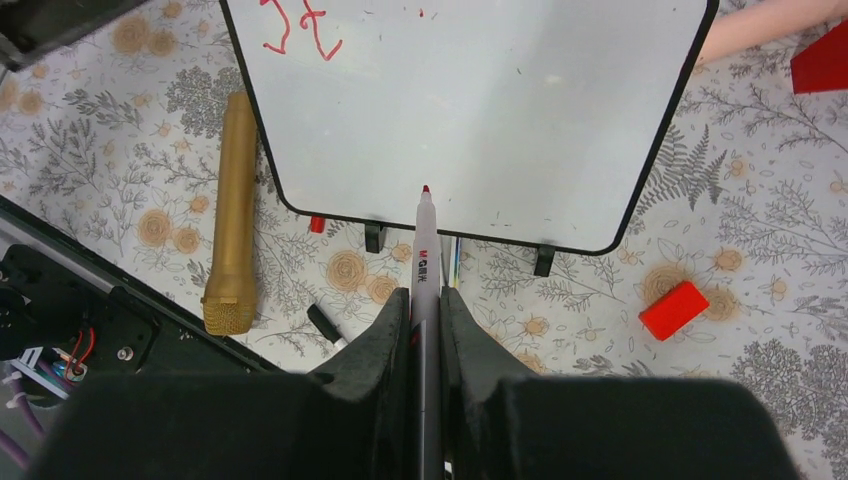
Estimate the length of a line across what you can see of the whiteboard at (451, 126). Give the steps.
Actual size ≈ 29.1 cm
Edges: (262, 126), (660, 126)
Apparent size = 660 - 262 = 398 px
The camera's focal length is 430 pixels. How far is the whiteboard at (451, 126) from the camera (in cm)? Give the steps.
Depth = focal length * actual size / apparent size = 430 * 29.1 / 398 = 31.4 cm
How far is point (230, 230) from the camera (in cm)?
40.2
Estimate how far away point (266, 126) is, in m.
0.345
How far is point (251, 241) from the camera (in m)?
0.418
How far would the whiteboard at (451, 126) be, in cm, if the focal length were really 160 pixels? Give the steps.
Depth = focal length * actual size / apparent size = 160 * 29.1 / 398 = 11.7 cm
